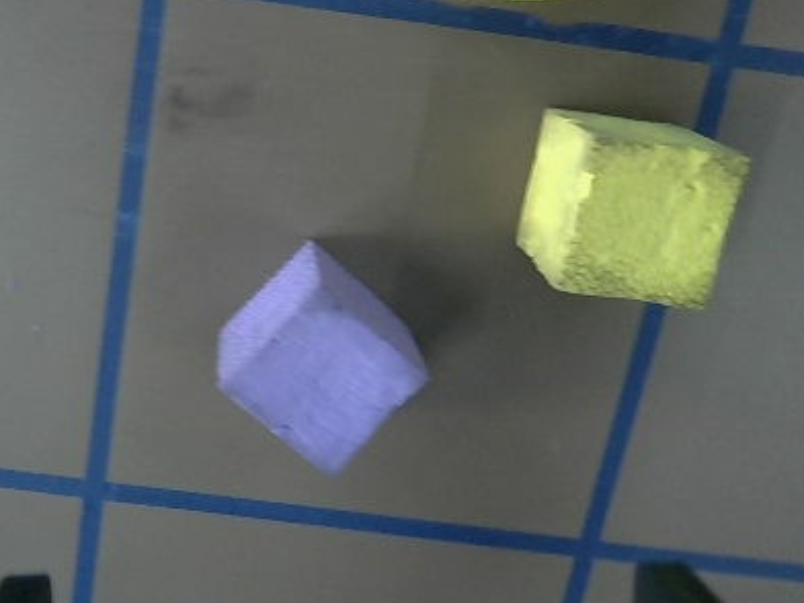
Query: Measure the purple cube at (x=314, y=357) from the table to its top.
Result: ~0.061 meters
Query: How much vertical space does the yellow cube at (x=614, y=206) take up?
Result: ~0.065 meters
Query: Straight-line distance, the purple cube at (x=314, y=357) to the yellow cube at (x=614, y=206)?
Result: ~0.125 meters
